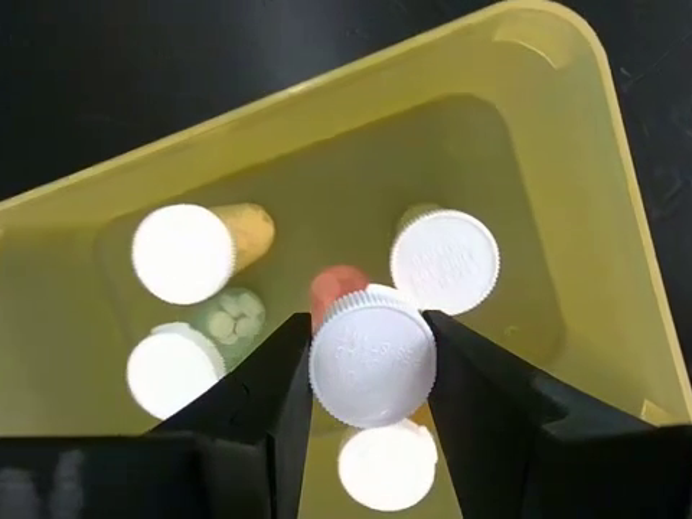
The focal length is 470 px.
### How much distance separates the camera from the spot at pixel (417, 492)?
about 12.9 cm

### what depth is the spot at pixel (593, 100) at
about 10.6 cm

### Report the point-to-point distance between the spot at pixel (537, 139) and the spot at pixel (417, 492).
about 11.1 cm

### camera to the spot at pixel (371, 398) distance pls
about 9.4 cm

### Depth to the spot at pixel (537, 139), please.
about 14.9 cm

